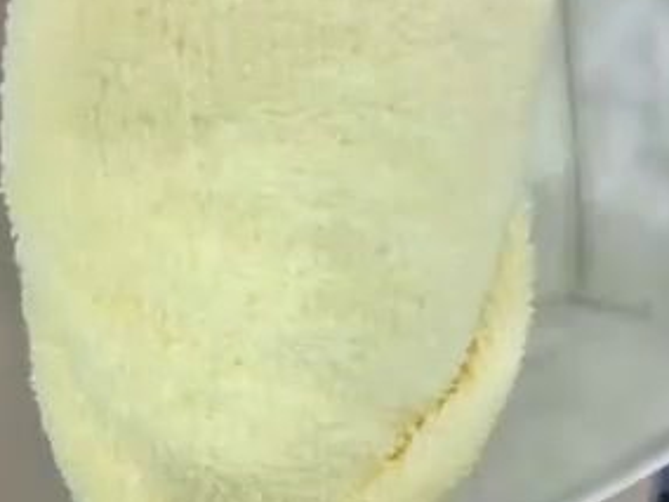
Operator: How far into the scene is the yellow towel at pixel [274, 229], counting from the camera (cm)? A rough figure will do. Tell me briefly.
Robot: The range from the camera to the yellow towel at pixel [274, 229] is 9cm.
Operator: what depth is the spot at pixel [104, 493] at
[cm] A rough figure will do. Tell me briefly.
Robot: The depth of the spot at pixel [104, 493] is 10cm.
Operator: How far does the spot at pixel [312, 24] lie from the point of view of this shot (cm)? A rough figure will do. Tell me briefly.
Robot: From where the picture was taken, the spot at pixel [312, 24] is about 8cm away.
